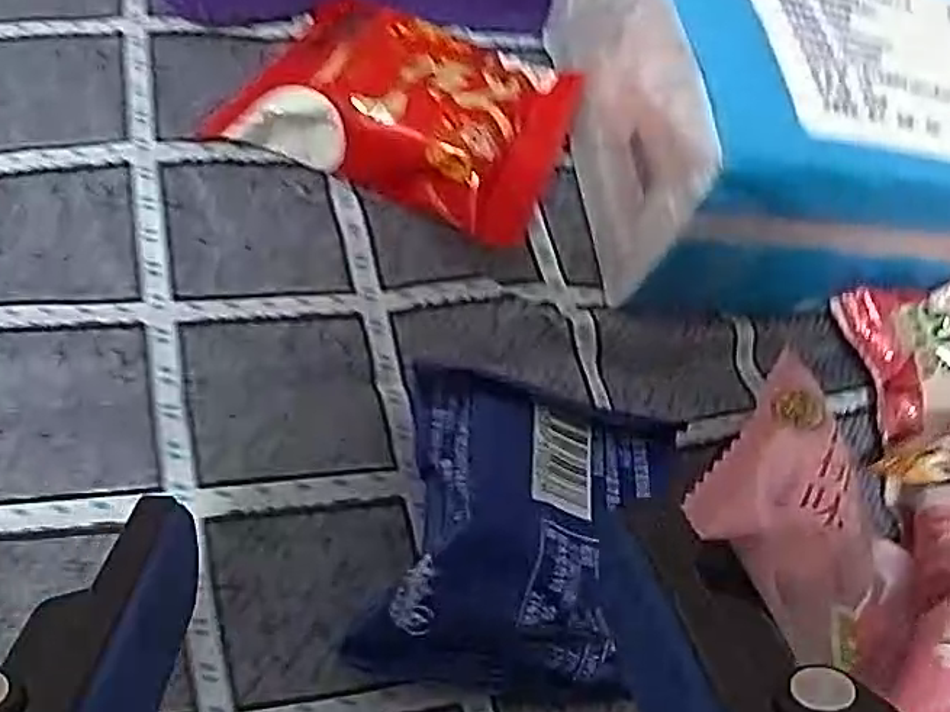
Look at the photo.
> Which of the red snack packet at pixel [415, 125] or the dark blue snack packet at pixel [517, 545] has the larger y coordinate if y increases downward in the image?
the dark blue snack packet
> Laying a cloth over one half of the frame, right or left, which half leaves the blue box at pixel [850, 96] covered?
right
